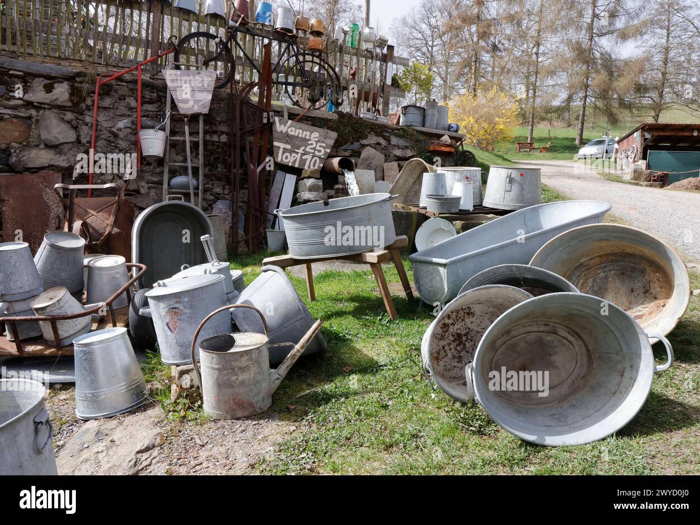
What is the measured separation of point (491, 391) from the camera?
2.87 metres

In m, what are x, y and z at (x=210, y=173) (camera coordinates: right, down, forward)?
(-2.24, -1.43, 7.86)

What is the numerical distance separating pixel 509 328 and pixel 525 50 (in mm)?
27882

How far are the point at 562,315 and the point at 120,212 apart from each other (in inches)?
195

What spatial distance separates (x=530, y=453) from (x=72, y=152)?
7.24 m

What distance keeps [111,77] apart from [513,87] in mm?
24981

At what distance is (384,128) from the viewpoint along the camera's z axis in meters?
9.25

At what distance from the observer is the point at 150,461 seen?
8.89 ft

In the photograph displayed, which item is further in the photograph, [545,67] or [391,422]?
[545,67]

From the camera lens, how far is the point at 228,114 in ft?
25.5

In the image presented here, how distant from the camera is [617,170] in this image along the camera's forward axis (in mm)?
18490

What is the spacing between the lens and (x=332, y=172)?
8.28 m

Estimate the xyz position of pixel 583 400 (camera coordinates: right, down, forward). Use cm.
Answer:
(139, 82, 288)

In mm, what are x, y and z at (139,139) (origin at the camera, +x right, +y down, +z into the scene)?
(-3115, -1822, 7246)

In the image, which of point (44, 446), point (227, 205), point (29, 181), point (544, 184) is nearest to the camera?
point (44, 446)

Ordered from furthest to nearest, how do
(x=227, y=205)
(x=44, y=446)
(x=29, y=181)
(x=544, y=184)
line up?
(x=544, y=184) → (x=227, y=205) → (x=29, y=181) → (x=44, y=446)

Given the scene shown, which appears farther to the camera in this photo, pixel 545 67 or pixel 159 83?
pixel 545 67

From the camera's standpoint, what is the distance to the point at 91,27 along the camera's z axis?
7559mm

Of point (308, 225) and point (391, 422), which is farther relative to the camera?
point (308, 225)

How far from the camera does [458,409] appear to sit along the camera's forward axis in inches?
119

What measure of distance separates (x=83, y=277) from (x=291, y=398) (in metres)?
2.35

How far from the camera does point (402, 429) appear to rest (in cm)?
288

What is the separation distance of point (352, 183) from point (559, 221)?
3.67 meters
